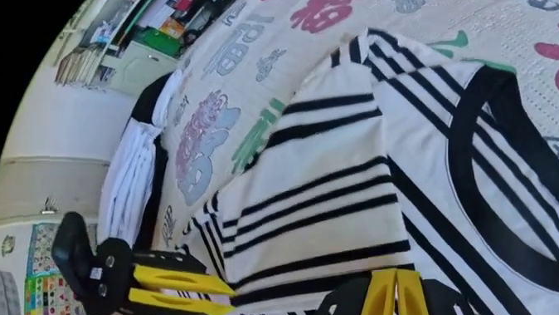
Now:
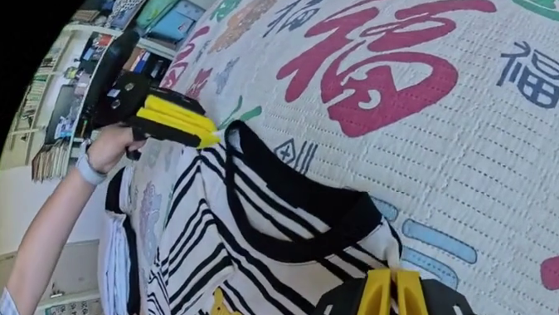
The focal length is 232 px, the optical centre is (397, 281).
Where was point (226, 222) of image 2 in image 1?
[430, 190]
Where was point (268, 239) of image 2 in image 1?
[519, 244]
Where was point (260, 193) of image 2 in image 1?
[523, 180]
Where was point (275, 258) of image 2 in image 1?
[526, 274]
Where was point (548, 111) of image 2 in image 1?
out of view
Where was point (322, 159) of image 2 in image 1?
out of view
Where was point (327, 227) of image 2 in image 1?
out of view
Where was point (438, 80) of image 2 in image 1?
out of view
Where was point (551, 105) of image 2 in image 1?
out of view
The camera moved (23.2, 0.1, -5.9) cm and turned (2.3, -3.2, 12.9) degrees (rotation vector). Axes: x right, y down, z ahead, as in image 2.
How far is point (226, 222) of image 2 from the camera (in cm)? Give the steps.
Same point in image 1: (430, 190)
Lens distortion: too large to triangulate
Depth ≈ 23.4 cm
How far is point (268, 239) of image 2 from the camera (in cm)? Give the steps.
Same point in image 1: (519, 244)
Lens distortion: too large to triangulate
Depth ≈ 21.8 cm
